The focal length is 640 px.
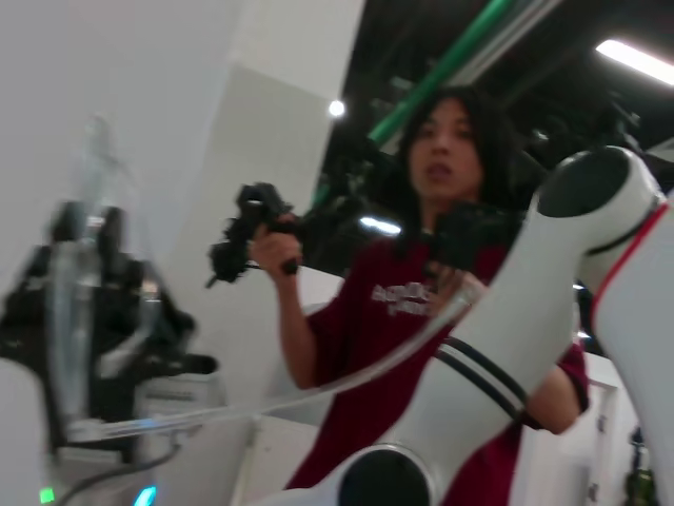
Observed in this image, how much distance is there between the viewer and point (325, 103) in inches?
83.49

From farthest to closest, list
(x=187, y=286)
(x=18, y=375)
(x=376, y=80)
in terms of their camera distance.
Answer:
(x=376, y=80)
(x=187, y=286)
(x=18, y=375)

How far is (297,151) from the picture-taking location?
2054 millimetres

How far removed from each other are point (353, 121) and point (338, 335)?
521.4 cm

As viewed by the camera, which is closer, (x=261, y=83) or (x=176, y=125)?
(x=176, y=125)

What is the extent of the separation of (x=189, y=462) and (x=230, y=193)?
0.785 metres

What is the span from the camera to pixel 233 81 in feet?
6.705

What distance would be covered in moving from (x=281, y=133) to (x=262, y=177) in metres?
0.166

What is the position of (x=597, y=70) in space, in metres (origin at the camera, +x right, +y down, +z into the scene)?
(1.787, -1.247, 4.334)

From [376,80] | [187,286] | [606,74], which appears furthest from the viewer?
[376,80]

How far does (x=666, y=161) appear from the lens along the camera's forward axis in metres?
4.726

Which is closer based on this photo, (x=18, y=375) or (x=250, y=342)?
(x=18, y=375)

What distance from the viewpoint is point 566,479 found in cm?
328.2

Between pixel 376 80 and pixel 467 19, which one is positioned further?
pixel 376 80

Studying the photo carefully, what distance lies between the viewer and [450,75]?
4.359m

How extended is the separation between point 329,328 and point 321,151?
100.7 centimetres

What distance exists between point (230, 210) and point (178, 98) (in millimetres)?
1104

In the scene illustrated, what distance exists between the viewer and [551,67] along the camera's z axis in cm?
428.8

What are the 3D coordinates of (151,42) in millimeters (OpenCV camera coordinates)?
(-236, -282, 853)

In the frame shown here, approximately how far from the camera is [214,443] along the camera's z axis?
1.797 m

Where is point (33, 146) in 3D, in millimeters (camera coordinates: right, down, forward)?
(-353, -131, 770)

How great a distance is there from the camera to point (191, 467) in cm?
177.7

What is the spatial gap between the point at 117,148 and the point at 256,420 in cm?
119.4
